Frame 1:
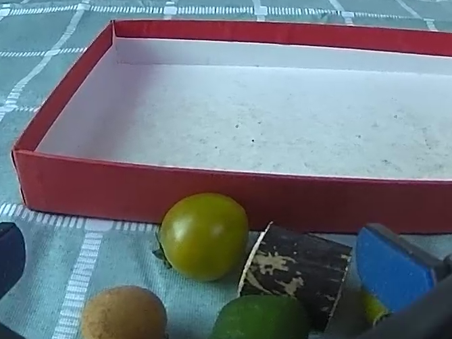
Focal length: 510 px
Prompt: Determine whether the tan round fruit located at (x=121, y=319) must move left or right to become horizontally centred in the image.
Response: Right

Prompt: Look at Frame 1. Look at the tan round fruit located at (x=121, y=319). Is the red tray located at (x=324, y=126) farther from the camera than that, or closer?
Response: Farther

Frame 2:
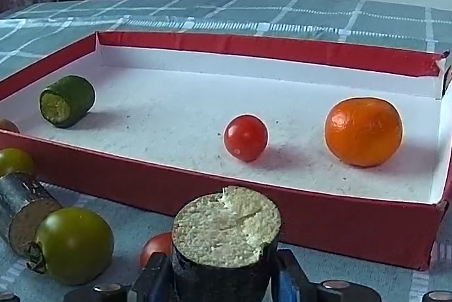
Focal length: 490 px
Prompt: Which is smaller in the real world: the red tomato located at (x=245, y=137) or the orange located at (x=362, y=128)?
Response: The red tomato

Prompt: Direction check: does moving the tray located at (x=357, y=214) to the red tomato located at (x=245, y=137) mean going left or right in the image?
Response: Left

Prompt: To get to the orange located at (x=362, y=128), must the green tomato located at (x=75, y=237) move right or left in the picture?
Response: Right

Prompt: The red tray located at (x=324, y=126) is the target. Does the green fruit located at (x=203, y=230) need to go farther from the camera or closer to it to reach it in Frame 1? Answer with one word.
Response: Farther

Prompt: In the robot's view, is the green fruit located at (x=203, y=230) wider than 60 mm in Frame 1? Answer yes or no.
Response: No

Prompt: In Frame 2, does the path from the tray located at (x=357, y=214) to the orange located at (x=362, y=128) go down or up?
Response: Up

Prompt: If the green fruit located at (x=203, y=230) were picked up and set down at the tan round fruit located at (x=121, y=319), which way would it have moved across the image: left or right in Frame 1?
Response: Left

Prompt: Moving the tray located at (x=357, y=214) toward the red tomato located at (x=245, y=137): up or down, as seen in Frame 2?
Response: Up

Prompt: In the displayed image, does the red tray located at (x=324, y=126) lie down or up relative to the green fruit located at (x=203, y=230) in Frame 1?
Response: Up

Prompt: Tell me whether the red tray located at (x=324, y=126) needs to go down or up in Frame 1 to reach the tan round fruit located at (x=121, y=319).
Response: Down

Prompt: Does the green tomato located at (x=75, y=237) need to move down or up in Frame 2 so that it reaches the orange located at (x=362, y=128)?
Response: Up

